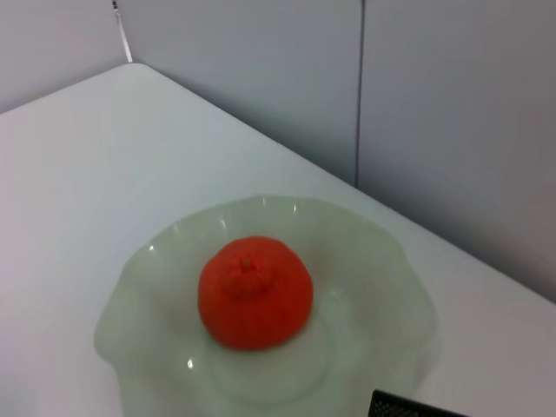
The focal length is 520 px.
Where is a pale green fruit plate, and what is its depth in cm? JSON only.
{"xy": [373, 261], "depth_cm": 41.3}
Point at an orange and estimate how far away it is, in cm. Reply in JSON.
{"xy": [254, 291], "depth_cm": 34.2}
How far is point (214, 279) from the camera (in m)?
0.357
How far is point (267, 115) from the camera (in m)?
0.585
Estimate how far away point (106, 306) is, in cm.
34.8
